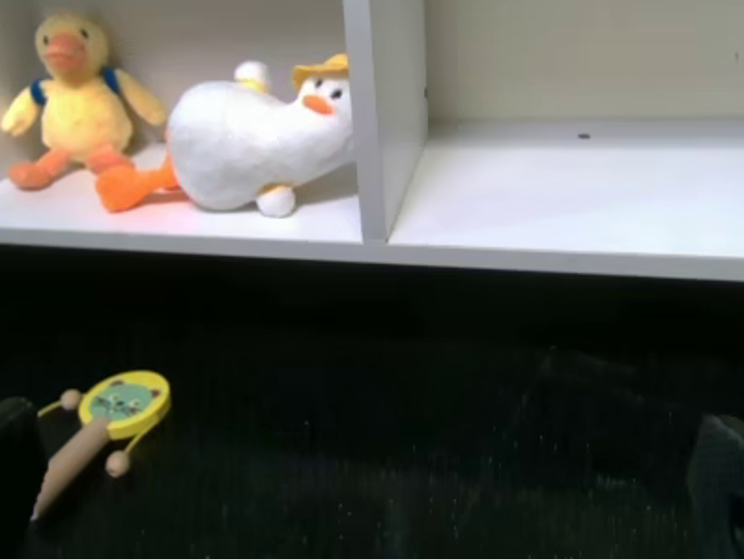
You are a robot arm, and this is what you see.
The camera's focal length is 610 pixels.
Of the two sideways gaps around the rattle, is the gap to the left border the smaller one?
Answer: yes
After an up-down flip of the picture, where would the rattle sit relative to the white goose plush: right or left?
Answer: left
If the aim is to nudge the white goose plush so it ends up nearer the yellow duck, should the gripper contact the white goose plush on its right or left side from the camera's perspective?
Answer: right
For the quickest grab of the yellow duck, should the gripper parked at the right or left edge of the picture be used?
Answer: left
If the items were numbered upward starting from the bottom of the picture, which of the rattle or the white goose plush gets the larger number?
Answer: the white goose plush
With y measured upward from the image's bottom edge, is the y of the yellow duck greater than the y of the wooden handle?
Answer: yes
